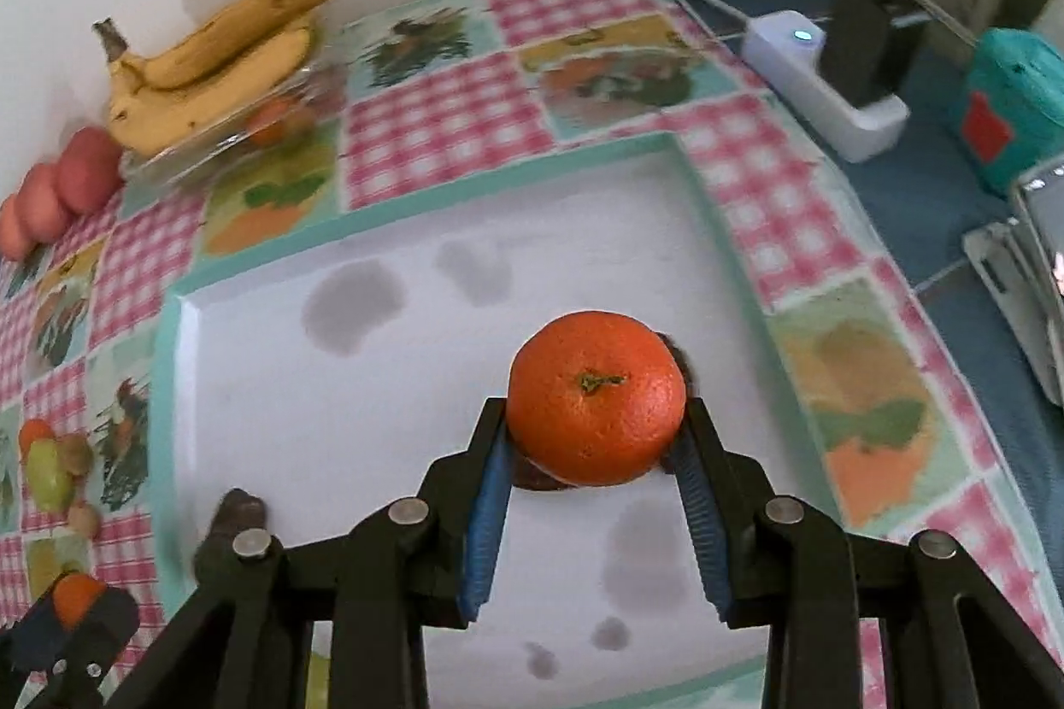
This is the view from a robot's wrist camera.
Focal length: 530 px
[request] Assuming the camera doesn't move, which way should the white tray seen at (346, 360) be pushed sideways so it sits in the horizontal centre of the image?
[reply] right
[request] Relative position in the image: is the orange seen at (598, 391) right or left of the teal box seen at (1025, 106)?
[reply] left
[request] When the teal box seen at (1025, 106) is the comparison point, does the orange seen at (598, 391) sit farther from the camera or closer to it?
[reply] closer
